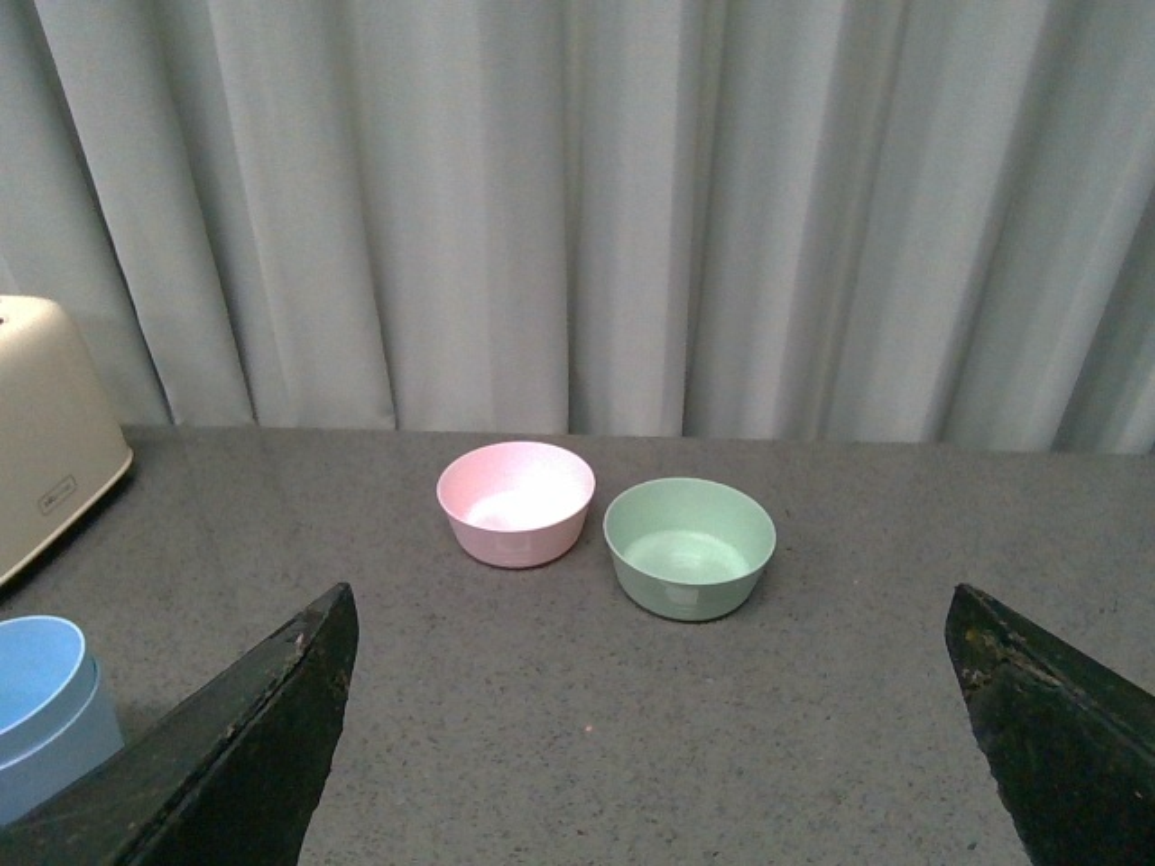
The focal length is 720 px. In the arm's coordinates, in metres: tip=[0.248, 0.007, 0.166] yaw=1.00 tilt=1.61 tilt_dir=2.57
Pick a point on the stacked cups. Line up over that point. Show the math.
Stacked cups: at (46, 713)
Spot straight below the gripper: below the picture
Error right in the picture: about -0.247 m
Error up in the picture: about 0.142 m
Picture right, in the arm's axes = (cos(yaw), sin(yaw)) = (cos(1.00), sin(1.00)) = (0.540, 0.841)
Picture up, in the arm's axes = (-sin(yaw), cos(yaw)) = (-0.841, 0.540)
Move = error right * picture right + error up * picture up = -0.247 * (0.540, 0.841) + 0.142 * (-0.841, 0.540) = (-0.253, -0.131) m
Goal = tip + move = (0.248, 0.007) + (-0.253, -0.131) = (-0.005, -0.124) m
Length of the move = sqrt((-0.253)^2 + (-0.131)^2) = 0.285 m
Already lined up (within 0.02 m)? 0.285 >= 0.02, so no
